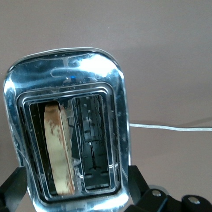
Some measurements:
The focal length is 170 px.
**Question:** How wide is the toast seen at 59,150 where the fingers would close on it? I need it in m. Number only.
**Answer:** 0.026

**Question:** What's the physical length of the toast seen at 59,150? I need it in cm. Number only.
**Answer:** 10.9

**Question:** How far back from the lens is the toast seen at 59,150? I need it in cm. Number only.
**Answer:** 19.4

